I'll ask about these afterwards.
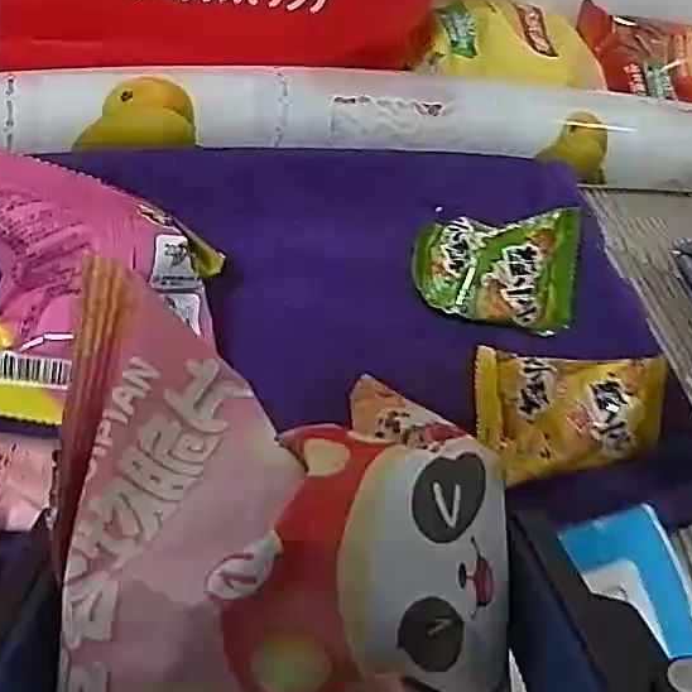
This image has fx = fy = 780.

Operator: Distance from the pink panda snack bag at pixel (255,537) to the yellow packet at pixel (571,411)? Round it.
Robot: 24 centimeters
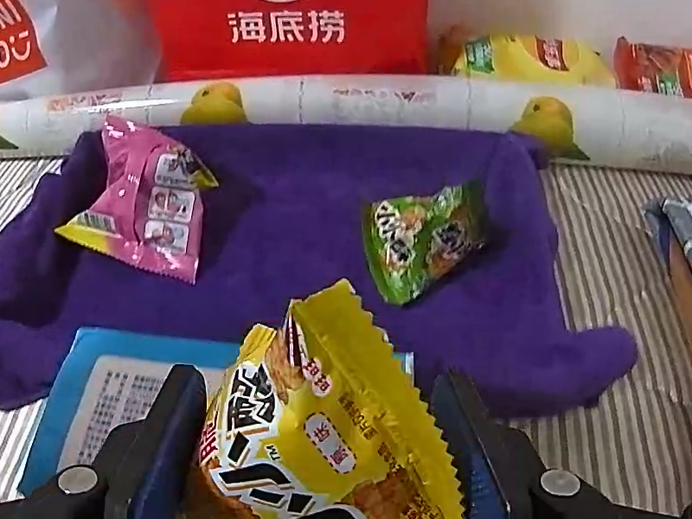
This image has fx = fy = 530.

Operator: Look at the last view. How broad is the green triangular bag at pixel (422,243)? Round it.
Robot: 5 centimeters
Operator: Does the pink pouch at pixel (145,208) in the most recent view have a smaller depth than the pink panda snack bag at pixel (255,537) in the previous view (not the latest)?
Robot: no
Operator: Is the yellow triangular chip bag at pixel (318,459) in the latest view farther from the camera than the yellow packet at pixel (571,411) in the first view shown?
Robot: no
